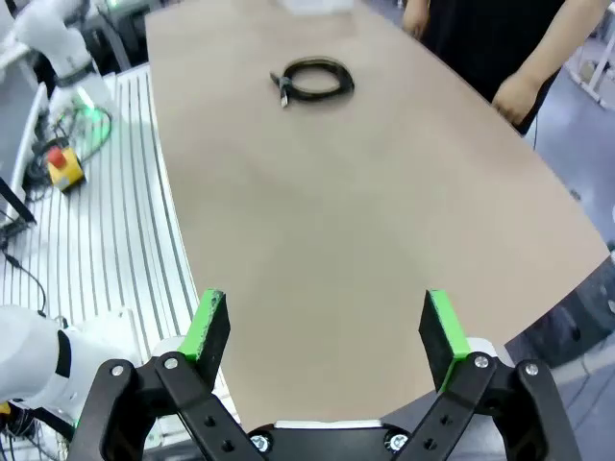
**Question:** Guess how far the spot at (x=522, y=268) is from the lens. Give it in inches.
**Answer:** 16.2

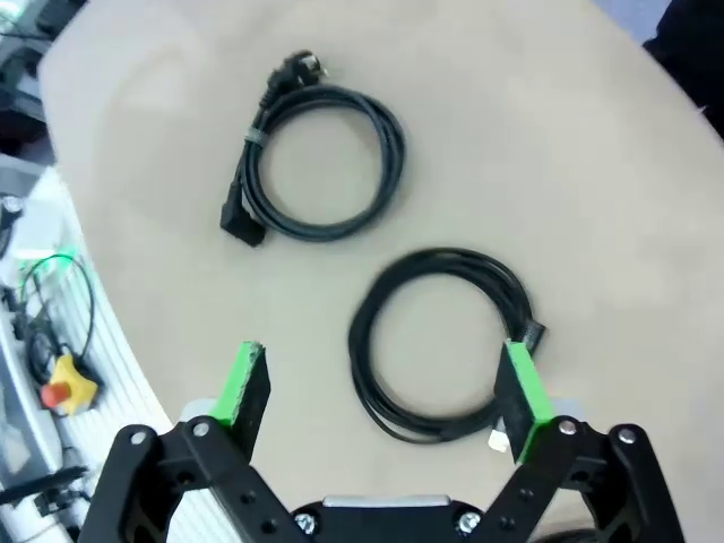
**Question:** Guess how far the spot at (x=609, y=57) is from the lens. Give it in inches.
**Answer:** 11.2

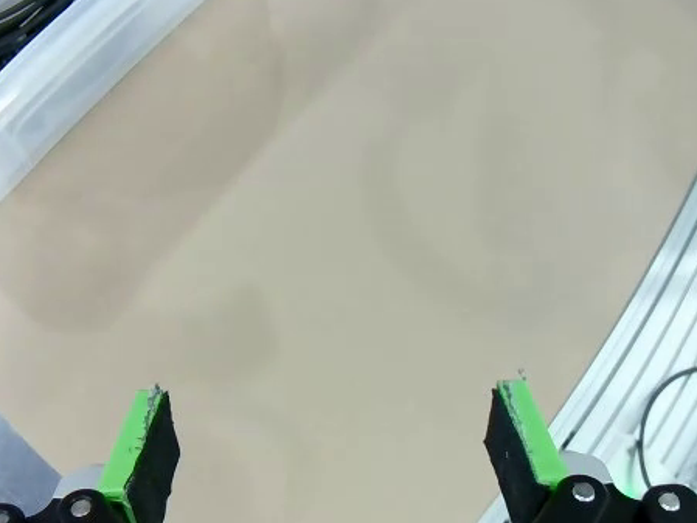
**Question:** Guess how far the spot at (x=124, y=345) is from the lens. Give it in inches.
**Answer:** 12.8

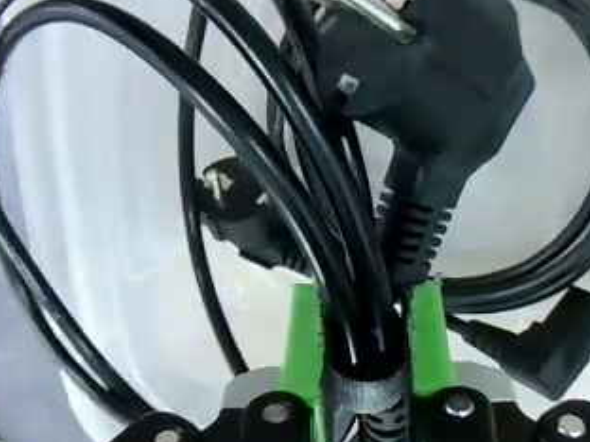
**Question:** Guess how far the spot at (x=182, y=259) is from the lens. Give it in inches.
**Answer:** 11.7

